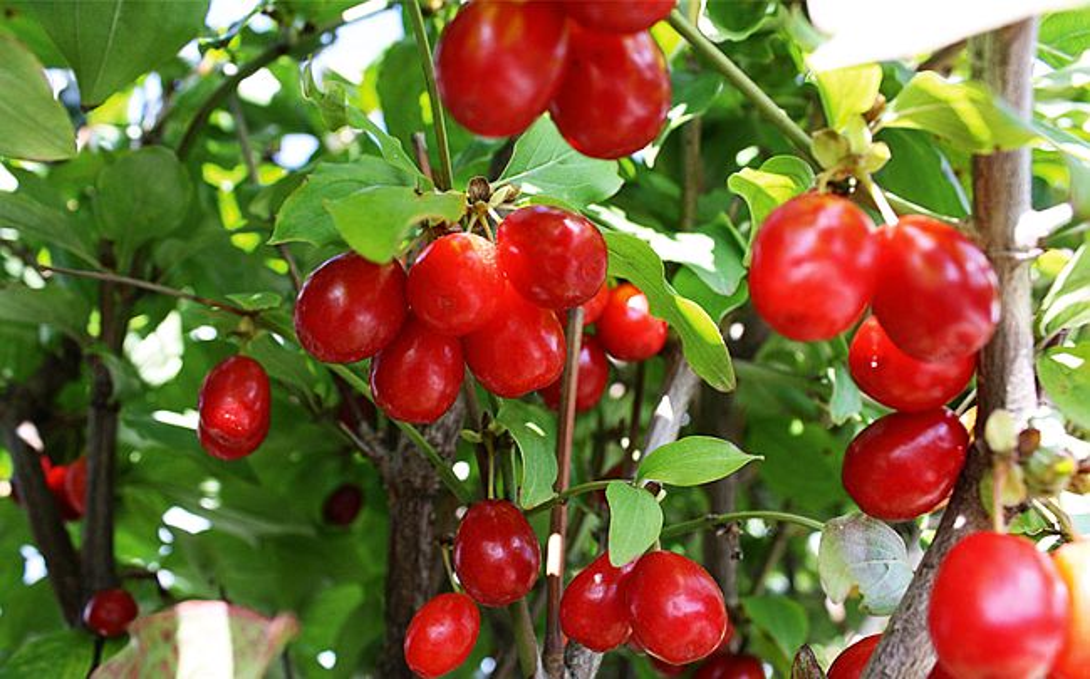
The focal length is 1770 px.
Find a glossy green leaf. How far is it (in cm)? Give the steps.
Position in the image: (673, 309)
Edge pixels: (612, 233), (733, 388)
Size in the image = √((733 - 612)² + (388 - 233)²) = 197 px
Physical size ≈ 2.9 cm
Depth = focal length · physical size / size in the image = 1770 · 2.9 / 197 = 26.1 cm
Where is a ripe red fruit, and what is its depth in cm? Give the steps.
Position in the image: (814, 267)
Edge pixels: (794, 339), (832, 196)
Size in the image = √((832 - 794)² + (339 - 196)²) = 148 px
Physical size ≈ 1.7 cm
Depth = focal length · physical size / size in the image = 1770 · 1.7 / 148 = 20.3 cm
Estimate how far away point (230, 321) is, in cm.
32.2
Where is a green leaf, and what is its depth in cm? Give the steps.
Position in the image: (958, 114)
Edge pixels: (894, 98), (1037, 136)
Size in the image = √((1037 - 894)² + (136 - 98)²) = 148 px
Physical size ≈ 1.8 cm
Depth = focal length · physical size / size in the image = 1770 · 1.8 / 148 = 21.5 cm
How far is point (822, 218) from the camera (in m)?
0.208
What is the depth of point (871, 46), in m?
0.195
